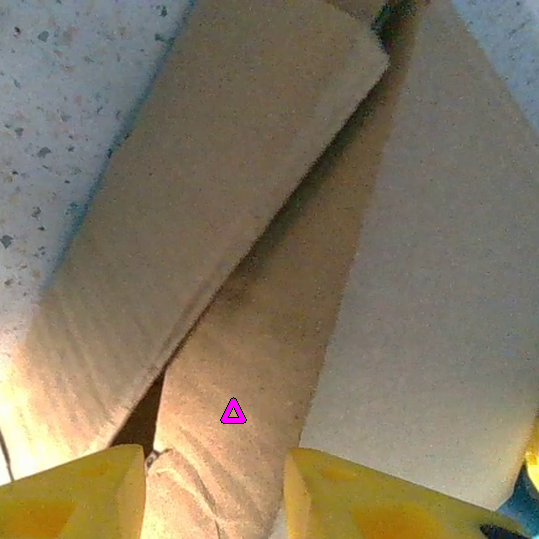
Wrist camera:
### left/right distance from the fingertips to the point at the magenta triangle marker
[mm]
4 to the right

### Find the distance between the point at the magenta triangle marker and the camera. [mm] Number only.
112

